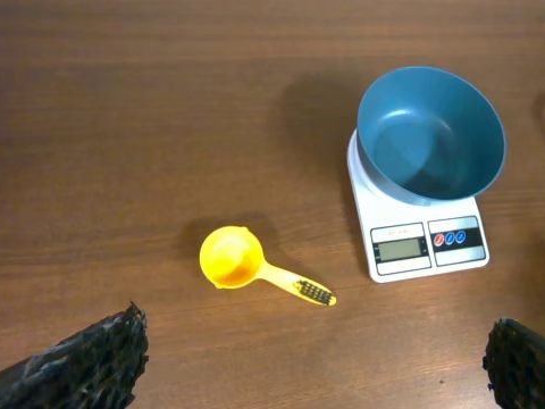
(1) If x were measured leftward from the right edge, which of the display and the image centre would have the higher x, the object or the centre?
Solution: the centre
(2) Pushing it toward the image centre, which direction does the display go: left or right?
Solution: left
